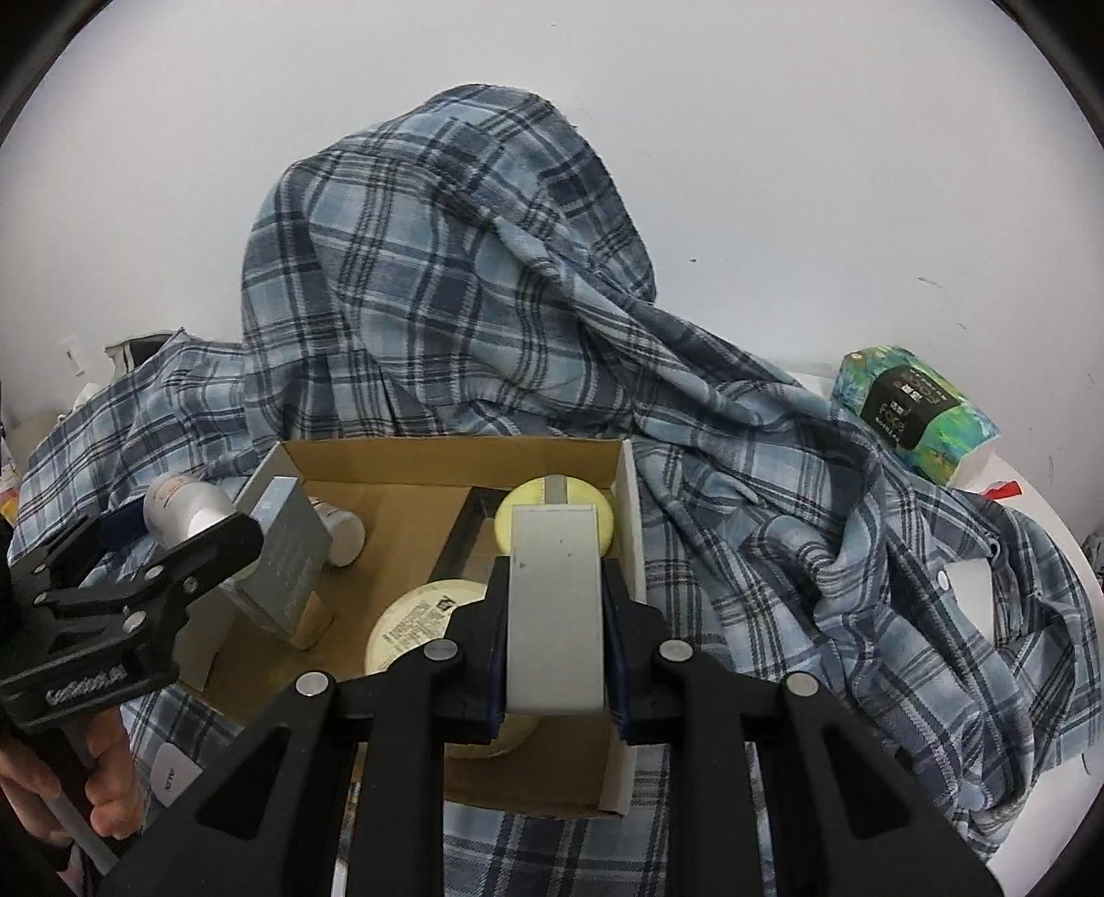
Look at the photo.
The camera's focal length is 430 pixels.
Could you figure out which of the grey carton and the small white-capped container is farther away?
the small white-capped container
Which one is closer up, the pale grey rectangular box or the cream round tin?
the pale grey rectangular box
What is the Euclidean distance between the grey carton near (287, 552) and the small white-capped container near (341, 534)? Roughly is fine.
5cm
The pale grey rectangular box — how wide is it in reality? Roughly is fine.
2cm
which one closer to camera, the pale yellow round lid or the green tissue pack?
the pale yellow round lid
